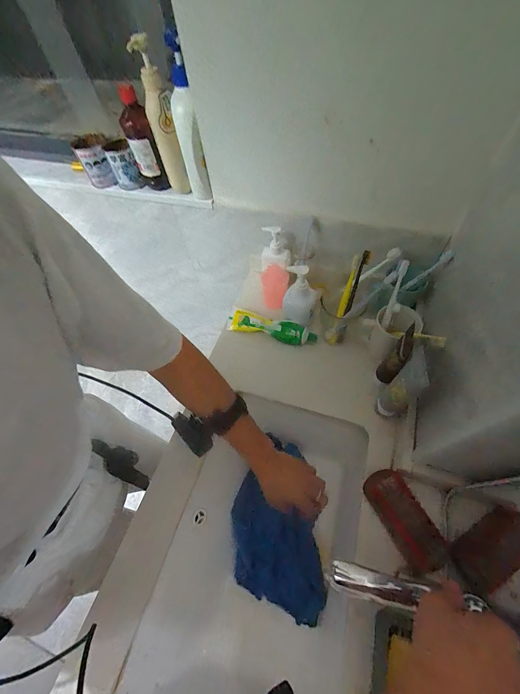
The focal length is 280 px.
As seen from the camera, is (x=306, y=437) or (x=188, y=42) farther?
(x=306, y=437)

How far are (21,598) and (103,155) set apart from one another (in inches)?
30.81

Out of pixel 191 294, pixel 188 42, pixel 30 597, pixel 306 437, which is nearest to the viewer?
pixel 30 597

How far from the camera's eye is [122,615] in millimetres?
425

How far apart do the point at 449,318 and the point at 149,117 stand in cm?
70.3

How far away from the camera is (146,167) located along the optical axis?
2.021 ft

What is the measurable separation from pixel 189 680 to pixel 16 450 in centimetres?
45.0

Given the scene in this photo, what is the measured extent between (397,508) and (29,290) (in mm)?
519

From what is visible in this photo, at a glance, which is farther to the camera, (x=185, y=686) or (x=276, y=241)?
(x=276, y=241)

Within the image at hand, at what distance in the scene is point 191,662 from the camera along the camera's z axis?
1.352 feet

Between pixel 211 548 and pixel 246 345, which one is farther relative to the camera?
pixel 246 345

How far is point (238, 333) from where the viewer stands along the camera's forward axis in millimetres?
639

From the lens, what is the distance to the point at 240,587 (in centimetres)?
49.2

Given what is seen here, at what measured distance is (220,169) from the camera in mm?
566

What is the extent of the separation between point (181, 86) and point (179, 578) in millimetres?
838

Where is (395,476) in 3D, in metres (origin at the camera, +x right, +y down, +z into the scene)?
(0.211, 0.201, 0.436)

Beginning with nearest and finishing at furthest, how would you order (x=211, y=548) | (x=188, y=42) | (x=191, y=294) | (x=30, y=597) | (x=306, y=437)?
(x=30, y=597), (x=188, y=42), (x=211, y=548), (x=306, y=437), (x=191, y=294)

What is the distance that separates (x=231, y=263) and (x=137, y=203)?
267mm

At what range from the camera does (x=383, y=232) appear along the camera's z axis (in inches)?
21.89

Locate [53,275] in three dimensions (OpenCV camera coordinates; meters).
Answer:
(-0.157, -0.054, 0.215)

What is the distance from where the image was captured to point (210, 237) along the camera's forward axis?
2.286 feet

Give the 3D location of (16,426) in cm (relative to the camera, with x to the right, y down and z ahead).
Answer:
(-17.1, 5.6, 19.8)

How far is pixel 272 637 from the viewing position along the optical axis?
0.45 meters
